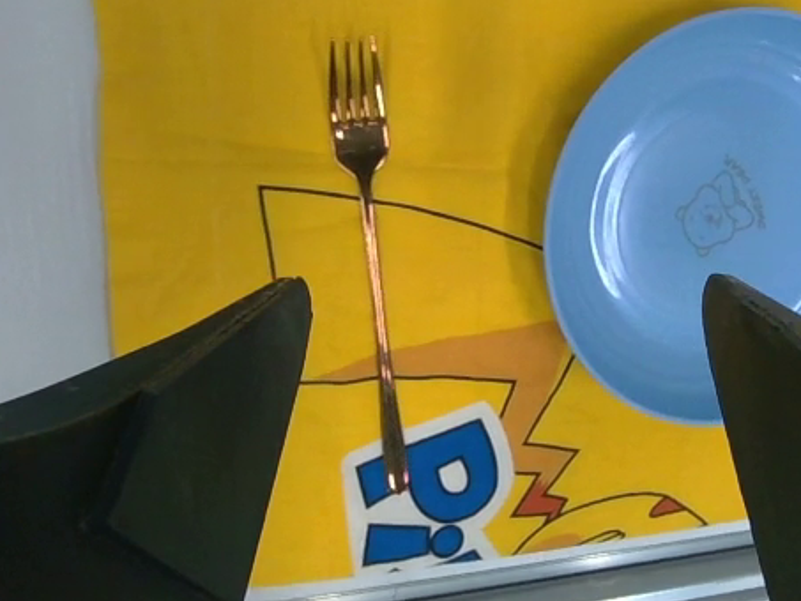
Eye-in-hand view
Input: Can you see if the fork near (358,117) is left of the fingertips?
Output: Yes
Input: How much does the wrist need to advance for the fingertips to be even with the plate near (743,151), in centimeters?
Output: 15.9 centimeters.
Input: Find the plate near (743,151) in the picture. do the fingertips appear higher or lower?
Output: The fingertips are lower in the picture.
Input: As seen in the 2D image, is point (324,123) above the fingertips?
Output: Yes.
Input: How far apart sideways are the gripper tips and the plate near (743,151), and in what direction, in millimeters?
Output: That's 118 millimeters to the right.
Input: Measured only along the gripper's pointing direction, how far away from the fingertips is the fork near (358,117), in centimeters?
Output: 13.4 centimeters along the approach axis.
